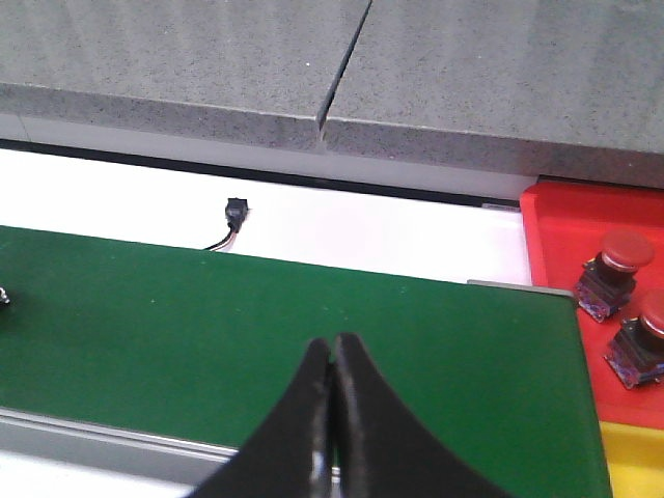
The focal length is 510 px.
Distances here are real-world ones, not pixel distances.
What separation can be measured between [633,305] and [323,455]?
460mm

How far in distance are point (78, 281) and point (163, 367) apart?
10.7 cm

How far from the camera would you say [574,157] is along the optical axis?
0.475m

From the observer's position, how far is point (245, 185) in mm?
575

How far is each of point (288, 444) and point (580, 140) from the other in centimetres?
47.5

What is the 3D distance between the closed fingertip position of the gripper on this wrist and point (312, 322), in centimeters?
24.2

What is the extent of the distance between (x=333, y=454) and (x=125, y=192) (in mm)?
543

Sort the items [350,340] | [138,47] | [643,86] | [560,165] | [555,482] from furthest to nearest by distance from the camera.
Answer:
[138,47], [643,86], [560,165], [555,482], [350,340]

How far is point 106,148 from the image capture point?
1.992 ft

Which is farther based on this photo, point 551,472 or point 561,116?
point 561,116

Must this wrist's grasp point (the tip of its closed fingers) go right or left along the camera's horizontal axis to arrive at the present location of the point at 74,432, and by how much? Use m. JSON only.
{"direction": "left", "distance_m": 0.158}

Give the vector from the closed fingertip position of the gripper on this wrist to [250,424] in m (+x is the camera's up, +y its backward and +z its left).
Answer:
(-0.080, -0.188, 0.050)

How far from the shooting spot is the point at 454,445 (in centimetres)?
29.7

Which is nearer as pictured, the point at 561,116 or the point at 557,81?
the point at 561,116

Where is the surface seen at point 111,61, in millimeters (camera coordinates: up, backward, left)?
(197, -580, 245)

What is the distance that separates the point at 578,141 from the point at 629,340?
0.185 m

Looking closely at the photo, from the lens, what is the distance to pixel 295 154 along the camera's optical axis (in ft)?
1.812

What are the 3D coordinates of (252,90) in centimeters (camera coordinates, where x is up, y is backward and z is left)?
(15.2, -53.4, 8.0)

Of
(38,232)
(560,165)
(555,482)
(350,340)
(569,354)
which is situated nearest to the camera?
(350,340)

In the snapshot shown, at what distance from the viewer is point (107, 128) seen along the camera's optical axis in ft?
1.902

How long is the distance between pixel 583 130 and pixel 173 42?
18.30 inches

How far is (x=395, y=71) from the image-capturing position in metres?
0.564

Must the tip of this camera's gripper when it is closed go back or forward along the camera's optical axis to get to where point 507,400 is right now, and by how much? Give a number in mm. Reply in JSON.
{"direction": "forward", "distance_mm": 200}

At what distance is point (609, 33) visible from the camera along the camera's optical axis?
636 mm

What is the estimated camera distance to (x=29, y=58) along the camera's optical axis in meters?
0.588

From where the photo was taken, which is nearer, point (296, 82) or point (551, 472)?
point (551, 472)

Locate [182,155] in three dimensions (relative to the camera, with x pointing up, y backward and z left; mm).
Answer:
(94, -589, 169)
